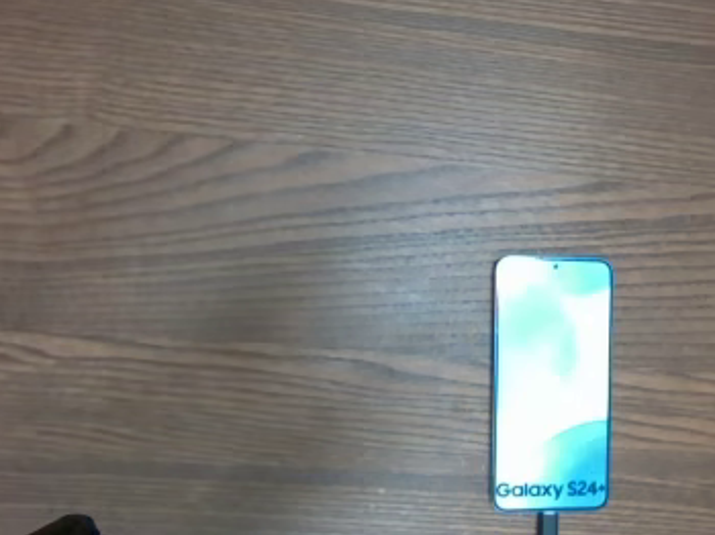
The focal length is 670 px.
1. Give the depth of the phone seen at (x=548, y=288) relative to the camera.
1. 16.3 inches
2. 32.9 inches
1.
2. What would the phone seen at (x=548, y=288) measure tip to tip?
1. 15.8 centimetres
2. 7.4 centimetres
1.
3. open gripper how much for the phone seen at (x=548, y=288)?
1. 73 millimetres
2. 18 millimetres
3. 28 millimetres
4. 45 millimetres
1.
